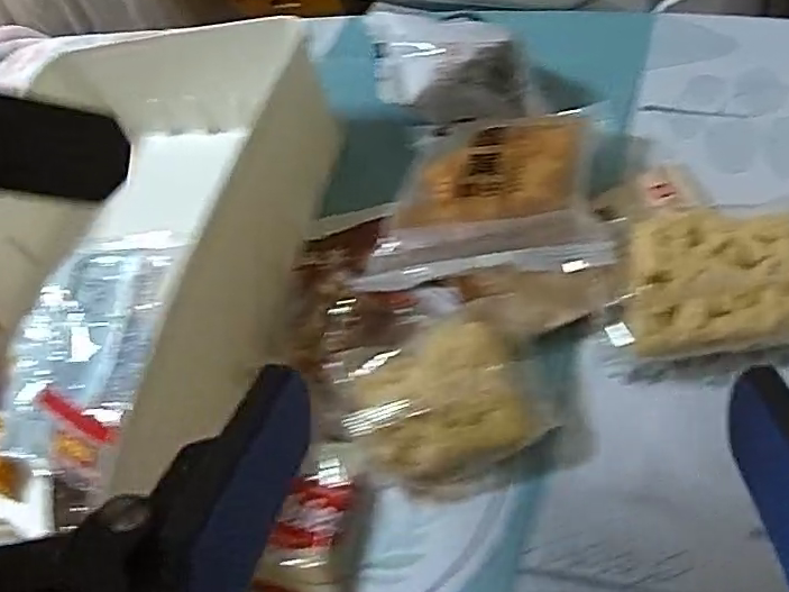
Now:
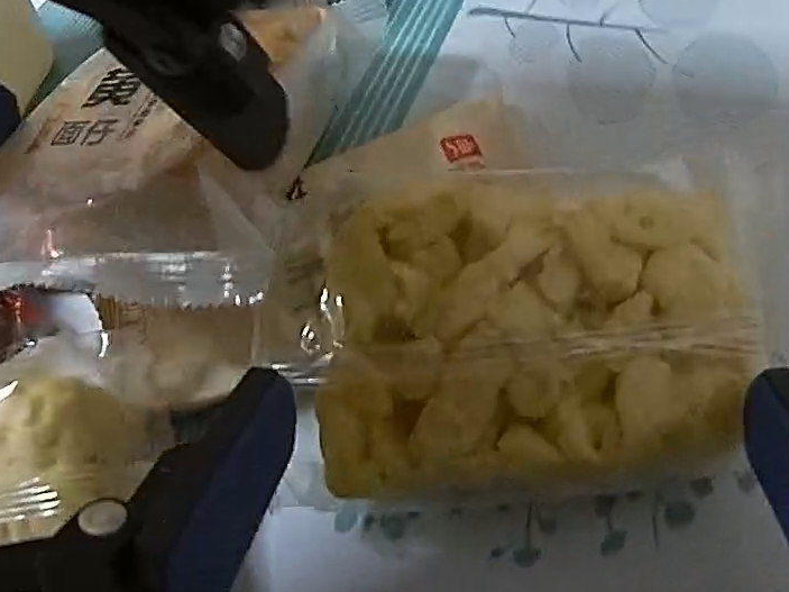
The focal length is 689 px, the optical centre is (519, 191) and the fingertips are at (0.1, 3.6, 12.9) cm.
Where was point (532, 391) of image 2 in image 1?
[723, 302]
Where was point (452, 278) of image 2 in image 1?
[685, 254]
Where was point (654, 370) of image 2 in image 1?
[776, 292]
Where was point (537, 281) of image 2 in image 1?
[720, 255]
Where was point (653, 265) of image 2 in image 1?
[771, 246]
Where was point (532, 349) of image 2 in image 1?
[721, 285]
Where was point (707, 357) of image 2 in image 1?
out of view
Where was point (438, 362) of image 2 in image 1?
[681, 290]
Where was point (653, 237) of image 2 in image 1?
[770, 234]
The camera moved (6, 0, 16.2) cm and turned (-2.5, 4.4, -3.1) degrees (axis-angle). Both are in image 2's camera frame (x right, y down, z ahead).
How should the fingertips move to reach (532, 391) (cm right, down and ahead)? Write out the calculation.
Match in image 1: (723, 302)
Lens distortion: too large to triangulate
Depth ≈ 11.7 cm
Right of the camera = (x - centre x) * depth / focal length = (532 - 519) * 11.7 / 689 = 0.2 cm
Down from the camera = (y - centre y) * depth / focal length = (391 - 191) * 11.7 / 689 = 3.4 cm
From the fingertips = (right, down, depth) - fingertips = (0.2, 3.4, 11.7) - (0.1, 3.6, 12.9) = (0.1, -0.2, -1.2) cm
Between the fingers? yes
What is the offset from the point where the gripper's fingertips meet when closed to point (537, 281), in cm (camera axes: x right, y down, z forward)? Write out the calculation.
Match in image 1: (720, 255)
Lens distortion: too large to triangulate
Depth ≈ 12.3 cm
Right of the camera = (x - centre x) * depth / focal length = (537 - 519) * 12.3 / 689 = 0.3 cm
Down from the camera = (y - centre y) * depth / focal length = (281 - 191) * 12.3 / 689 = 1.6 cm
From the fingertips = (right, down, depth) - fingertips = (0.3, 1.6, 12.3) - (0.1, 3.6, 12.9) = (0.2, -2.0, -0.6) cm
Between the fingers? no
